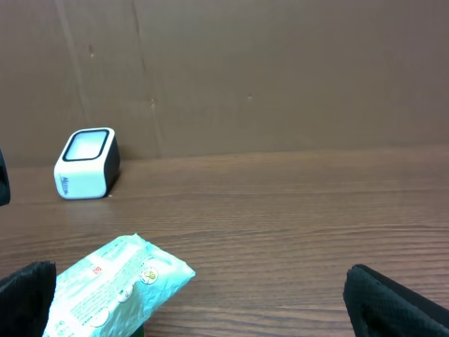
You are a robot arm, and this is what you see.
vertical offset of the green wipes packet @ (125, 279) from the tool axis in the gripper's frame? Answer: down by 7.6 cm
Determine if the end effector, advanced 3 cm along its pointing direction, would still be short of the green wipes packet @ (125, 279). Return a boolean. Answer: true
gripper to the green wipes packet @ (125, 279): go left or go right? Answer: left
